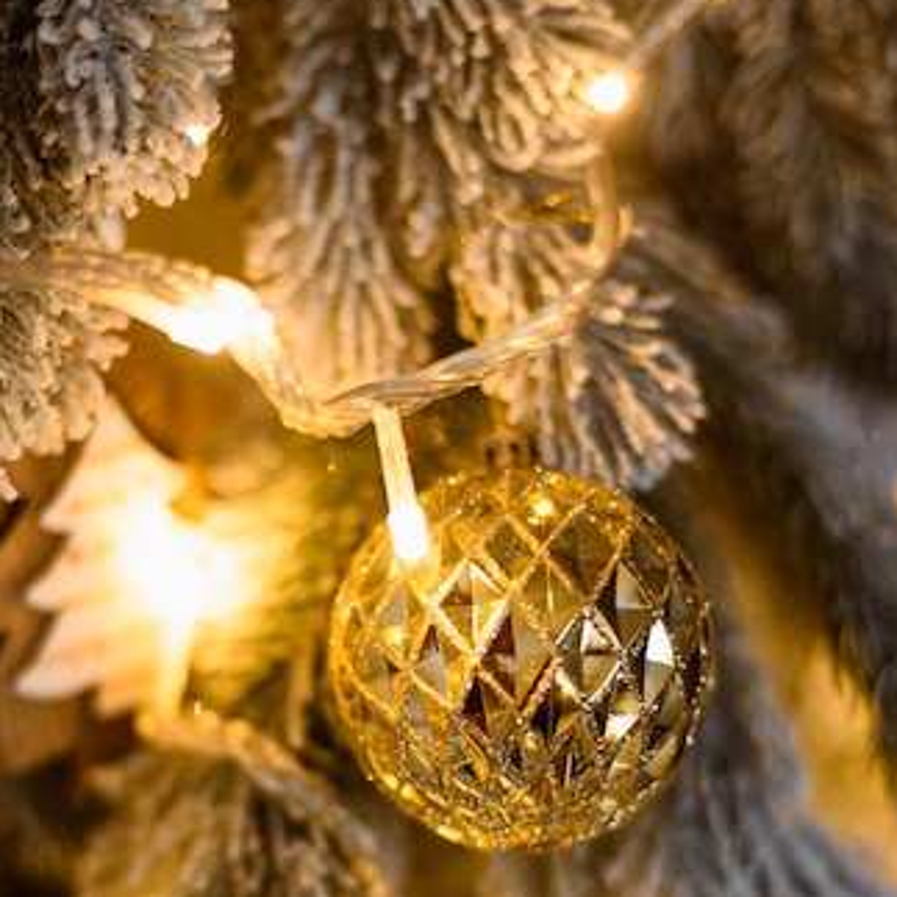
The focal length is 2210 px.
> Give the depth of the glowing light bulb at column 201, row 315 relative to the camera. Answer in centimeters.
33
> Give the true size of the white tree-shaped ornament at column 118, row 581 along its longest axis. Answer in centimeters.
6
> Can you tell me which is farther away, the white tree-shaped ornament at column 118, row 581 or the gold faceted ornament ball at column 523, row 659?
white tree-shaped ornament
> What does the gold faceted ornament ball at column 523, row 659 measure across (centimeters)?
6
